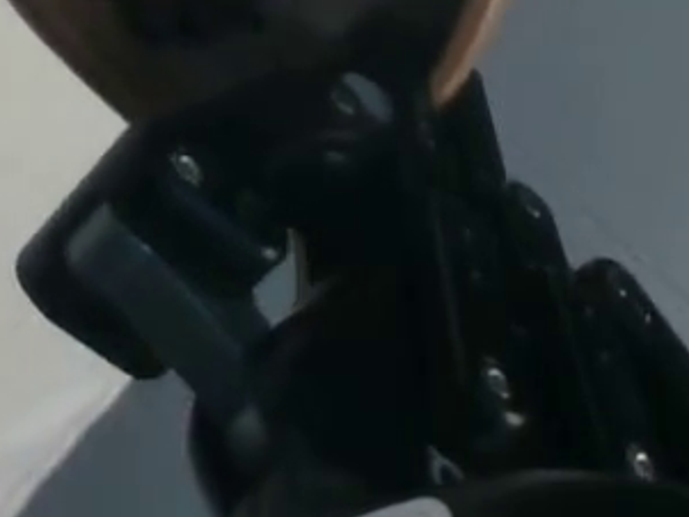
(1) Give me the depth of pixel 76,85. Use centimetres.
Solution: 51.4 centimetres
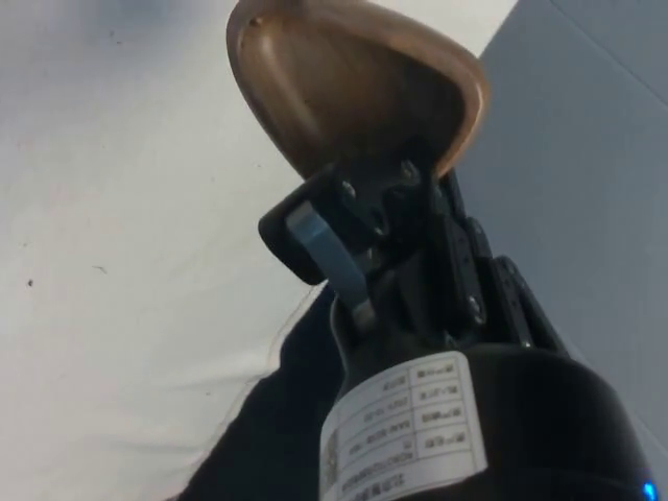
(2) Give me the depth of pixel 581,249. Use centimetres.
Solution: 110.9 centimetres
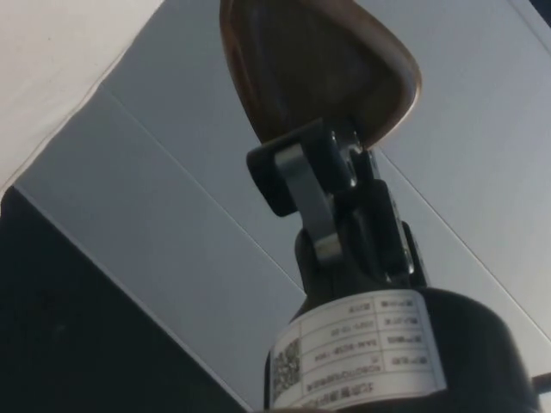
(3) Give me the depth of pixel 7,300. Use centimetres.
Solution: 135.1 centimetres
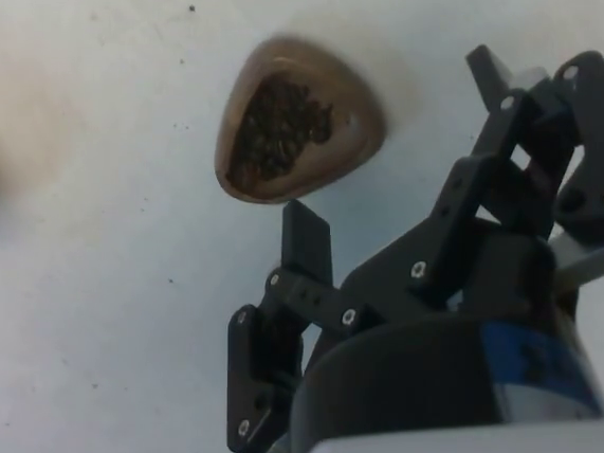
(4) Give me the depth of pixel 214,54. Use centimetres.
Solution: 31.6 centimetres
